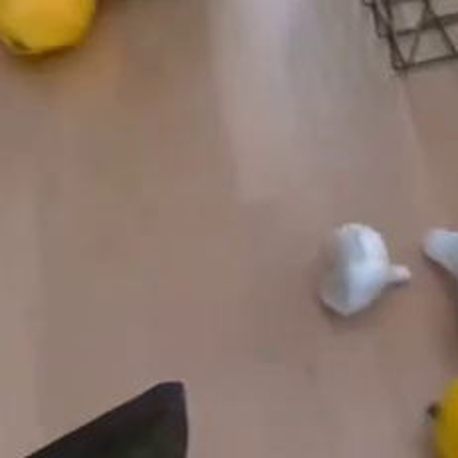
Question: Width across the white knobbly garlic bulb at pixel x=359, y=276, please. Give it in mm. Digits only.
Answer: 34

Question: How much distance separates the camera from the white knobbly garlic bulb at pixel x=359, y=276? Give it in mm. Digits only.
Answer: 254

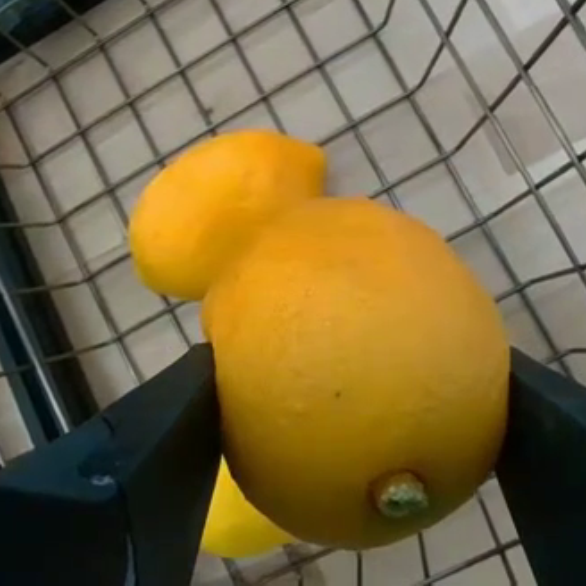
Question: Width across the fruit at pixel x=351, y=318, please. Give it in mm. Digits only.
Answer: 45

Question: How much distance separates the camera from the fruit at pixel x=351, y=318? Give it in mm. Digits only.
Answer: 83

